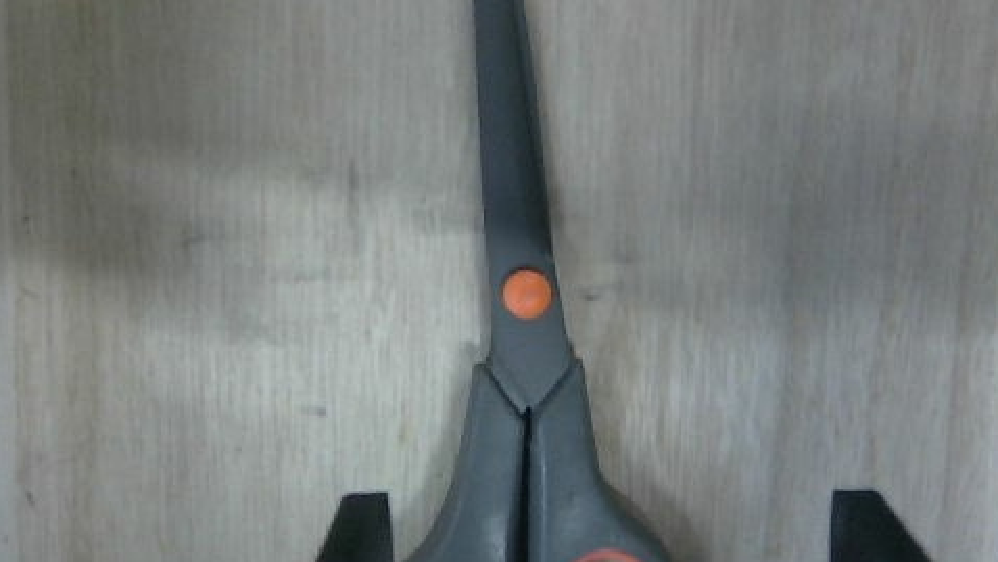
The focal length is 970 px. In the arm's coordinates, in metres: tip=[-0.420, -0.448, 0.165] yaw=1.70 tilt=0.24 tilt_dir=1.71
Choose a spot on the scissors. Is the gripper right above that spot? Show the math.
Scissors: pixel (529, 517)
Going straight down, the gripper lands at: (545, 447)
Offset right in the image ≈ -0.003 m
Offset up in the image ≈ -0.016 m
Image right, in the arm's axes = (cos(yaw), sin(yaw)) = (cos(1.70), sin(1.70)) = (-0.129, 0.992)
Image up, in the arm's axes = (-sin(yaw), cos(yaw)) = (-0.992, -0.129)
Move = offset right · image right + offset up · image up = -0.003 · (-0.129, 0.992) + (-0.016) · (-0.992, -0.129) = (0.016, -0.001) m
Target = tip + move = (-0.420, -0.448) + (0.016, -0.001) = (-0.404, -0.449) m
Distance to move = √(0.016² + (-0.001)²) = 0.016 m
Lined up (within 0.02 m)? 0.016 < 0.02, so yes
